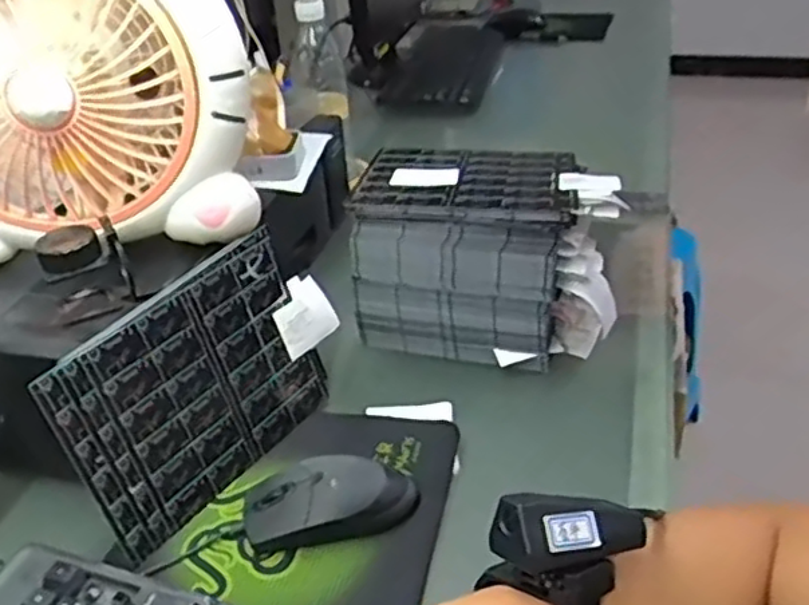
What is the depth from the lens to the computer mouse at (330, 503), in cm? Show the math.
Edges: (242, 516), (415, 483)
Real size across the view ~ 11.8 cm
Apparent size = sqrt((415 - 242)**2 + (516 - 483)**2) = 176 px
Focal length ~ 780 px
Distance = focal length * real size / apparent size = 780 * 11.8 / 176 = 52.3 cm
